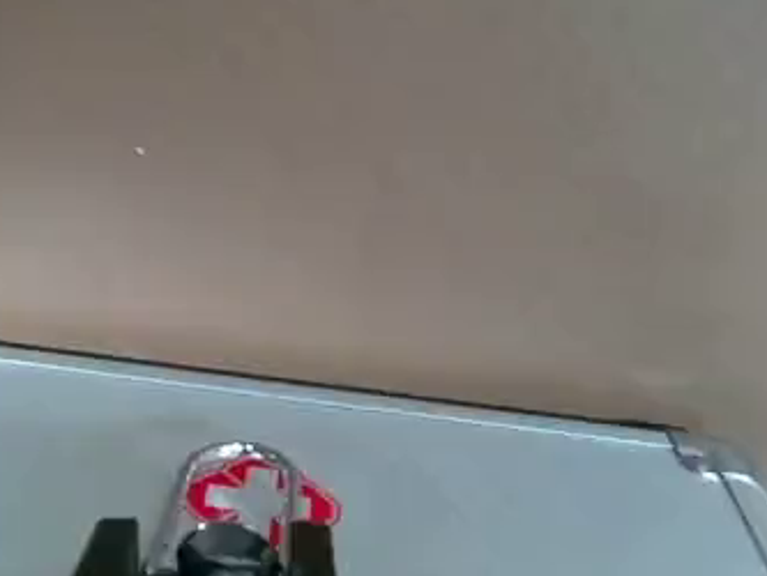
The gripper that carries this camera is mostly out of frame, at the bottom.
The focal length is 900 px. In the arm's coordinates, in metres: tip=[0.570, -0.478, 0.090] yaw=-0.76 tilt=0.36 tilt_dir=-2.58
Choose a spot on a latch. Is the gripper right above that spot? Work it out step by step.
Latch: pixel (217, 572)
Where the gripper would land: (217, 569)
Offset right in the image ≈ 0.002 m
Offset up in the image ≈ 0.009 m
Image right, in the arm's axes = (cos(yaw), sin(yaw)) = (cos(-0.76), sin(-0.76)) = (0.725, -0.689)
Image up, in the arm's axes = (-sin(yaw), cos(yaw)) = (0.689, 0.725)
Move = offset right · image right + offset up · image up = 0.002 · (0.725, -0.689) + 0.009 · (0.689, 0.725) = (0.008, 0.005) m
Target = tip + move = (0.570, -0.478) + (0.008, 0.005) = (0.578, -0.473) m
Distance to move = √(0.008² + 0.005²) = 0.009 m
Lined up (within 0.02 m)? 0.009 < 0.02, so yes
